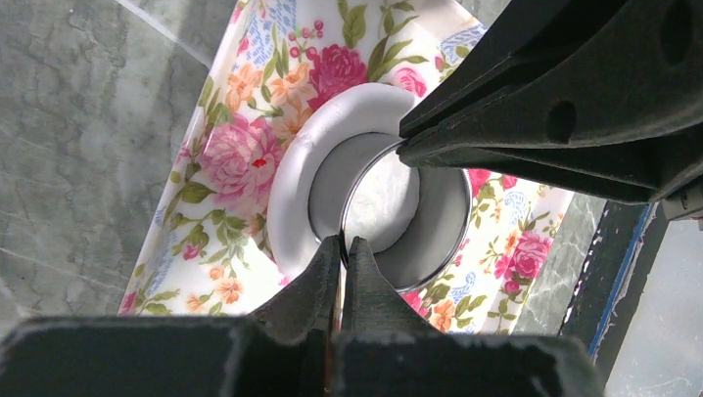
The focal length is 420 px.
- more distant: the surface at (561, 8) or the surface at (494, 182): The surface at (494, 182).
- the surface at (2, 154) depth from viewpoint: 11.9 cm.
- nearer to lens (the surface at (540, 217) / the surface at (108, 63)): The surface at (108, 63).
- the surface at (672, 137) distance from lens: 8.7 cm.
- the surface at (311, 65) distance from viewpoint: 15.4 cm.
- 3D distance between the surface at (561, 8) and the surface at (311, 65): 9.3 cm.
